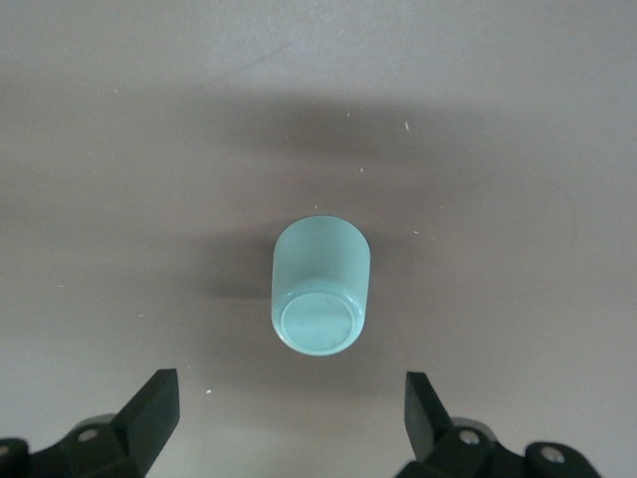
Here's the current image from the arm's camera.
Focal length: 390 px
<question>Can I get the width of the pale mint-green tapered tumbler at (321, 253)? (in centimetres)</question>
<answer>6.1 centimetres</answer>
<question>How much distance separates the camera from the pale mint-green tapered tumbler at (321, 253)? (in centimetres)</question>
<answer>24.6 centimetres</answer>
